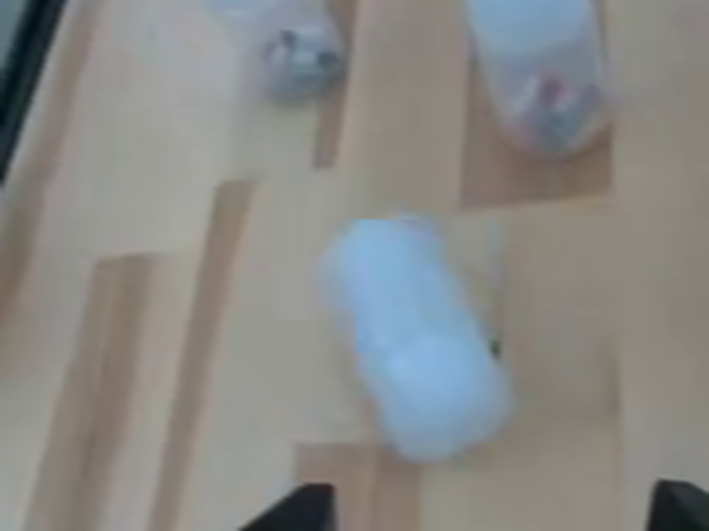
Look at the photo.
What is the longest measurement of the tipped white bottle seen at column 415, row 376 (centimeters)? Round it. 7
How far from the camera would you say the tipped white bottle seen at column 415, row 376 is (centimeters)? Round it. 22
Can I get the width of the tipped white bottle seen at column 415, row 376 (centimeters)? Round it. 3
